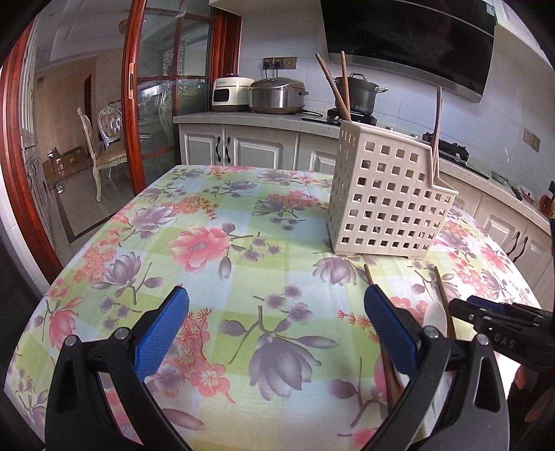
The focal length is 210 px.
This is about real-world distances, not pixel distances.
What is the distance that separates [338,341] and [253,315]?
0.254 ft

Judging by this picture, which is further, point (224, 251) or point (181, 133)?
point (181, 133)

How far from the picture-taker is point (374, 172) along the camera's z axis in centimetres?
18.8

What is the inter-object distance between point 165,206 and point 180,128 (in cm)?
100.0

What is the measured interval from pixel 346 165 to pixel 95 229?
208.5 centimetres

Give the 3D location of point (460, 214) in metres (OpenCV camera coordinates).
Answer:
(0.486, -0.038, 0.409)

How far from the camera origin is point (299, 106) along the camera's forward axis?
3.444 ft

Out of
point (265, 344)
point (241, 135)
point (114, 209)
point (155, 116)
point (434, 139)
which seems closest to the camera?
point (265, 344)

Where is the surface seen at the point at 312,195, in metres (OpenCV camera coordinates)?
(0.067, -0.062, 0.391)

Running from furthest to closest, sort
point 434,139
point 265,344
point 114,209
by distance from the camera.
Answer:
point 114,209 > point 434,139 > point 265,344

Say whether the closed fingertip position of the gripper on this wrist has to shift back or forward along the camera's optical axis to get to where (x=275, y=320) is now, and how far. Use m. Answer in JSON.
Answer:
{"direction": "forward", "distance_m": 0.043}

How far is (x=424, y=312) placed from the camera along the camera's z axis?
0.177 metres

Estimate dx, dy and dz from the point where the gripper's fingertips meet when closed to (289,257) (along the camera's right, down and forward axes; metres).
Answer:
(0.015, -0.001, 0.112)

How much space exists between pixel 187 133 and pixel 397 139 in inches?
46.30

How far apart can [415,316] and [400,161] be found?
15.8cm

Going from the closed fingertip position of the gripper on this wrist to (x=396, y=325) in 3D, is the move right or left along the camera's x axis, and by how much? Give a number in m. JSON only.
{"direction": "right", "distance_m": 0.052}

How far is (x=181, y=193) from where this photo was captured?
0.366m

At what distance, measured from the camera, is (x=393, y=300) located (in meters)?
0.193

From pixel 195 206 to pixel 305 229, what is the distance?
17.7 centimetres

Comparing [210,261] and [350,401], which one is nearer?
[350,401]

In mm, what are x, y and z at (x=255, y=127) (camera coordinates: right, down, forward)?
(-89, -433, 842)

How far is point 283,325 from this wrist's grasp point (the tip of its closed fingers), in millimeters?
62

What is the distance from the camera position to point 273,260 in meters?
0.238

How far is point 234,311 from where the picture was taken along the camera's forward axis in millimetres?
178

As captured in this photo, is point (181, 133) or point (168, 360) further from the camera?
point (181, 133)

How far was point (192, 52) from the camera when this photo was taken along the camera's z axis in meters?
1.030

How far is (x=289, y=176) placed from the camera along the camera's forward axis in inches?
18.33
